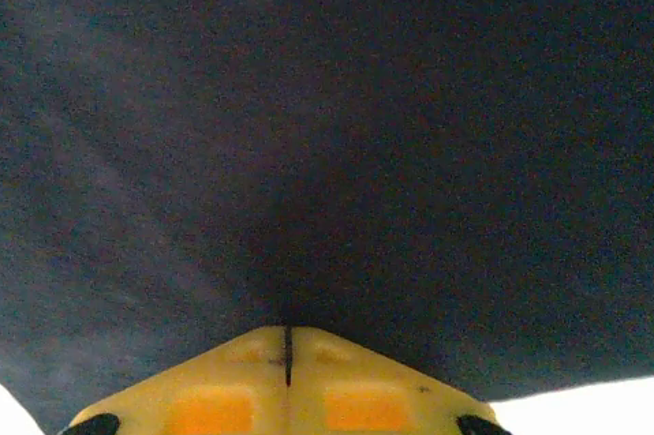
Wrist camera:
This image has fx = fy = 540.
Input: Quick sanity check: is the black cloth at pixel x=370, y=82 closer than 3 centimeters to the end effector tips?
Output: No.
